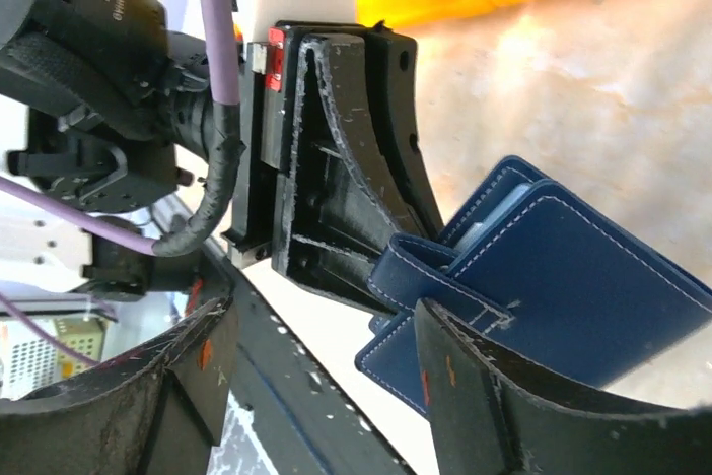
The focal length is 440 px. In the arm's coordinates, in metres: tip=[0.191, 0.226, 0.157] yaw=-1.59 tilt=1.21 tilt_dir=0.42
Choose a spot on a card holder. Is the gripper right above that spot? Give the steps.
Card holder: pixel (557, 284)
Going straight down, the gripper lands at: (393, 307)
Error right in the image ~ 0.060 m
Error up in the image ~ 0.006 m
Image right, in the arm's axes = (cos(yaw), sin(yaw)) = (cos(-1.59), sin(-1.59)) = (-0.019, -1.000)
Image up, in the arm's axes = (-sin(yaw), cos(yaw)) = (1.000, -0.019)
Move = error right * image right + error up * image up = 0.060 * (-0.019, -1.000) + 0.006 * (1.000, -0.019) = (0.005, -0.060) m
Target = tip + move = (0.191, 0.226) + (0.005, -0.060) = (0.196, 0.166) m
Length of the move = sqrt(0.005**2 + (-0.060)**2) = 0.060 m
Lined up (within 0.02 m)? 0.060 >= 0.02, so no
